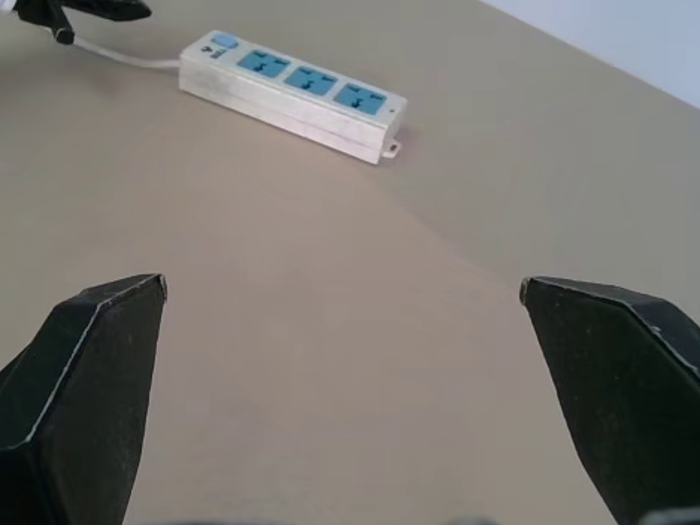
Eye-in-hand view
**Assess if the spot at column 464, row 302 is at a larger distance from the camera than the spot at column 51, row 254. (yes/no)**
yes

**Report the depth value at the spot at column 138, row 400. [centimeters] Roughly is fine.**
Depth: 9 cm.

**Can you estimate how far the spot at column 338, row 306 is from the spot at column 464, row 302 in centimeters? Roughly is fine.**
It comes to 8 cm.

**How far does the camera sit from the spot at column 423, row 15 in centimeters? Roughly is fine.**
It's roughly 68 cm from the lens.

**Say which is nearer to the lens: the spot at column 47, row 390 or the spot at column 550, row 160.**
The spot at column 47, row 390 is closer.

**How far back from the lens is the spot at column 338, row 306 in centimeters? Roughly is fine.**
34 cm or so.

